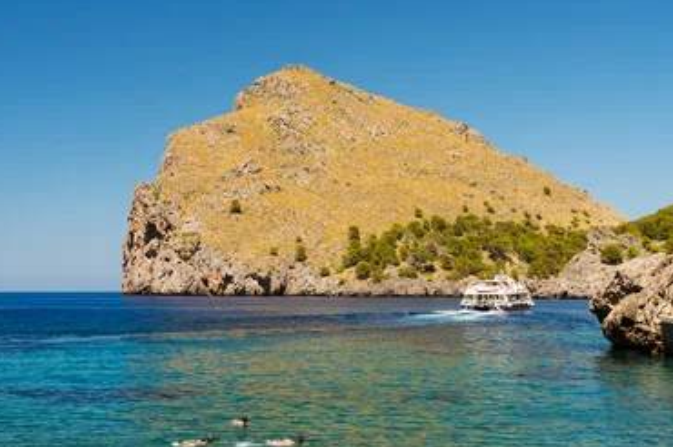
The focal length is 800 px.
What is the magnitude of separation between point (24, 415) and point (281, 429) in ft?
41.7

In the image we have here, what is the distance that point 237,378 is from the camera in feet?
165

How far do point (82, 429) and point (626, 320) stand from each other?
46900mm

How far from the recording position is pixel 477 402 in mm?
40269

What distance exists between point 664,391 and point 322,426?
2060 centimetres

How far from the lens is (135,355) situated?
67343 mm

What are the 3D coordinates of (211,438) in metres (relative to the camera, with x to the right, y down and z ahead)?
(-4.68, 8.03, 30.04)

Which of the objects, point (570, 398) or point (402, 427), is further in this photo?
point (570, 398)

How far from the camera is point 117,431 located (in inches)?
1278

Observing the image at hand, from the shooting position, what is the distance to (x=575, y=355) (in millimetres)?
65927

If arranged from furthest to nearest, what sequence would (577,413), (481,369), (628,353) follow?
(628,353) > (481,369) > (577,413)

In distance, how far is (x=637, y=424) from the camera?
113 ft

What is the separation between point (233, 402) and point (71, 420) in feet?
27.5

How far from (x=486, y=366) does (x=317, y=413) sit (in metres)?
23.6

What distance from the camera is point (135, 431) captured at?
32419 millimetres

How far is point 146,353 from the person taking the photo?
68963mm

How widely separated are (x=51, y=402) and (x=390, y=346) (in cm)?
3923

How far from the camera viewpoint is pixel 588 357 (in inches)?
2520

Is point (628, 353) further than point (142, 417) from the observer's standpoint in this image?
Yes

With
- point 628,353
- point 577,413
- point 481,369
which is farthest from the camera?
point 628,353

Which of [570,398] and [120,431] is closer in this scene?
[120,431]

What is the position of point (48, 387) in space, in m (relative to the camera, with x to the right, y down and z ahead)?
(-17.02, 9.72, 46.54)

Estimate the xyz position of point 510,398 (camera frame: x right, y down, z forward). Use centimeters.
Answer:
(866, 879, 4162)
